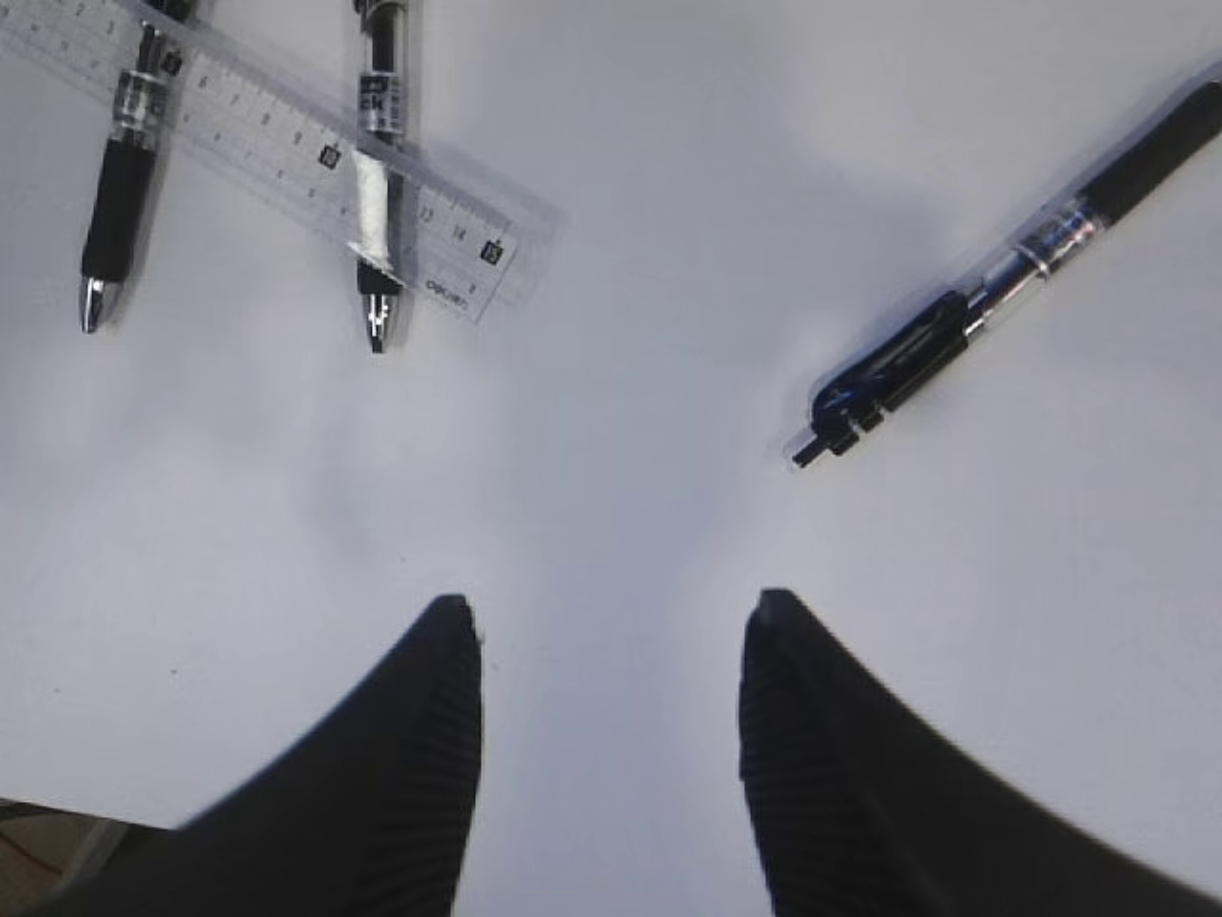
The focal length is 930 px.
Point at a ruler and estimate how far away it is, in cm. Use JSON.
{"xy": [294, 151], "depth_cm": 24.7}
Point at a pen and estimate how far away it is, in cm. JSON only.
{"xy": [142, 94], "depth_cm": 25.4}
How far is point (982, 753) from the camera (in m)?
0.251
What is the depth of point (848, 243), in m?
0.241
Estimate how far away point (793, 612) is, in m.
0.110
